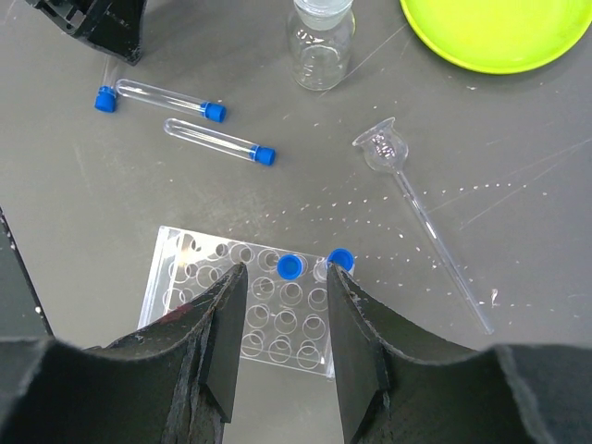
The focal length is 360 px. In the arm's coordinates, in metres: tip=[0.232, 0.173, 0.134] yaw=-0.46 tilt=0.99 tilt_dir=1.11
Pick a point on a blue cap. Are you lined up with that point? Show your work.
Blue cap: pixel (105, 102)
Going straight down, the gripper lands at: (287, 273)
Gap right in the image ≈ -0.141 m
Gap up in the image ≈ 0.129 m
Image right, in the arm's axes = (cos(yaw), sin(yaw)) = (cos(-0.46), sin(-0.46)) = (0.896, -0.444)
Image up, in the arm's axes = (-sin(yaw), cos(yaw)) = (0.444, 0.896)
Move = gap right × image right + gap up × image up = -0.141 × (0.896, -0.444) + 0.129 × (0.444, 0.896) = (-0.069, 0.178) m
Goal = tip + move = (0.232, 0.173) + (-0.069, 0.178) = (0.163, 0.351) m
Distance to move = √((-0.069)² + 0.178²) = 0.191 m
Lined up (within 0.02 m)? 0.191 ≥ 0.02, so no
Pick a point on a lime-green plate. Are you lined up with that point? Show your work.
Lime-green plate: pixel (486, 36)
Going straight down, the gripper lands at: (287, 273)
Gap right in the image ≈ 0.152 m
Gap up in the image ≈ 0.181 m
Image right, in the arm's axes = (cos(yaw), sin(yaw)) = (cos(-0.46), sin(-0.46)) = (0.896, -0.444)
Image up, in the arm's axes = (-sin(yaw), cos(yaw)) = (0.444, 0.896)
Move = gap right × image right + gap up × image up = 0.152 × (0.896, -0.444) + 0.181 × (0.444, 0.896) = (0.217, 0.095) m
Goal = tip + move = (0.232, 0.173) + (0.217, 0.095) = (0.449, 0.268) m
Distance to move = √(0.217² + 0.095²) = 0.237 m
Lined up (within 0.02 m)? 0.237 ≥ 0.02, so no
